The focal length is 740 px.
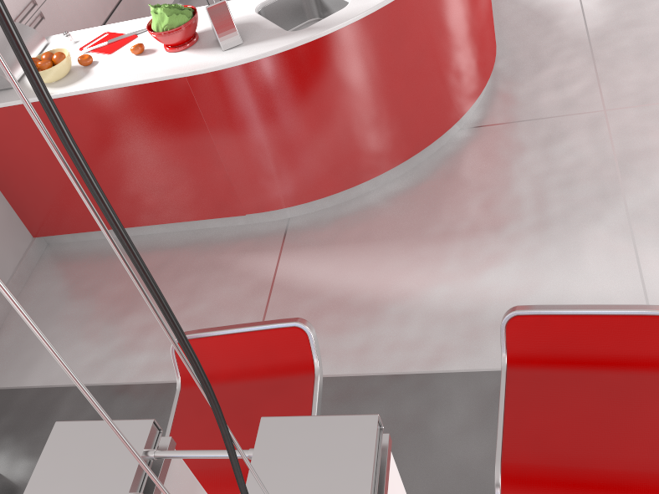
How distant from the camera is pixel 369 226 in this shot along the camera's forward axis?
134 inches

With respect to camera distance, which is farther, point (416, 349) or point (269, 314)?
point (269, 314)

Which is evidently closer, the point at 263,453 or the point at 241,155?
the point at 263,453

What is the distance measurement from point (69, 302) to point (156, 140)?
36.3 inches

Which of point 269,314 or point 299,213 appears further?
point 299,213

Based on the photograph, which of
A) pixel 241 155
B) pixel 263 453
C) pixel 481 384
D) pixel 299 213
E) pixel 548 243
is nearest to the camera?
pixel 263 453

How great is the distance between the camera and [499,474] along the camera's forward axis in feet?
5.23

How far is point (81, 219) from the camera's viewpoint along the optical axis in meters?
3.72

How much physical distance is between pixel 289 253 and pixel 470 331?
967 mm

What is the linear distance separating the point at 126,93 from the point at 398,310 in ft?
4.80

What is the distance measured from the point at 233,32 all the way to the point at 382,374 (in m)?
1.52

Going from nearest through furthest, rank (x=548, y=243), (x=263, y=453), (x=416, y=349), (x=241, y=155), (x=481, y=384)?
1. (x=263, y=453)
2. (x=481, y=384)
3. (x=416, y=349)
4. (x=548, y=243)
5. (x=241, y=155)

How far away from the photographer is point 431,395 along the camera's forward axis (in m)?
2.66

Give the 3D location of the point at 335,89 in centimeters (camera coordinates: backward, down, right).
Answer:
(-315, -67, 3)

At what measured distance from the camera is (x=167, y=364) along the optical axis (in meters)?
3.09

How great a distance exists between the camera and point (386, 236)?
10.9 feet

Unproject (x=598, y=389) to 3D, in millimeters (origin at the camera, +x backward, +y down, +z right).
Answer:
(-1678, 320, 605)

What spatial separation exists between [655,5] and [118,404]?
3.50 meters

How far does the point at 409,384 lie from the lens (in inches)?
107

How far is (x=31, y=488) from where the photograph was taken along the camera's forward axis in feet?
2.04

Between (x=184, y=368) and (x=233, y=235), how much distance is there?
1.67 m

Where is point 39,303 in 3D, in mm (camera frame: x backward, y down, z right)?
(-3602, 274, -1419)

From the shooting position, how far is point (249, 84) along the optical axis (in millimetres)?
3051
